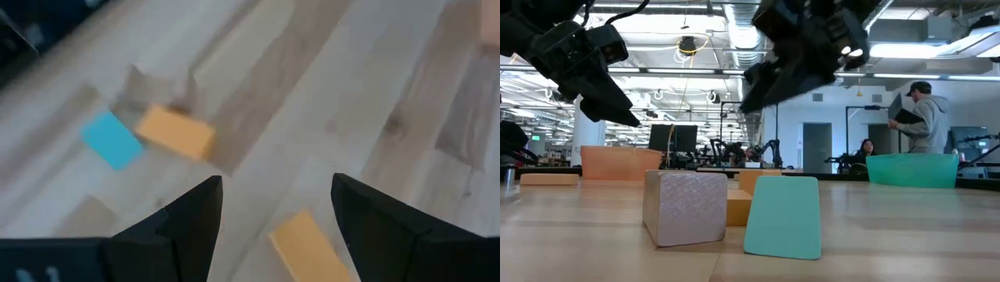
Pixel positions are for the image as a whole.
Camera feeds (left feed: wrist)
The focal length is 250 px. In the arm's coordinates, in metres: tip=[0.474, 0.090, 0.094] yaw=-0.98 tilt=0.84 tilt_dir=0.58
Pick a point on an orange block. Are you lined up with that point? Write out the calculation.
Orange block: pixel (308, 246)
Where the gripper would land if lowered straight down: (264, 224)
Gap right in the image ≈ 0.025 m
Gap up in the image ≈ -0.018 m
Image right, in the arm's axes = (cos(yaw), sin(yaw)) = (cos(-0.98), sin(-0.98)) = (0.557, -0.830)
Image up, in the arm's axes = (-sin(yaw), cos(yaw)) = (0.830, 0.557)
Move = gap right × image right + gap up × image up = 0.025 × (0.557, -0.830) + (-0.018) × (0.830, 0.557) = (-0.001, -0.031) m
Target = tip + move = (0.474, 0.090) + (-0.001, -0.031) = (0.473, 0.059) m
Length of the move = √((-0.001)² + (-0.031)²) = 0.031 m
Lined up (within 0.02 m)? 0.031 ≥ 0.02, so no
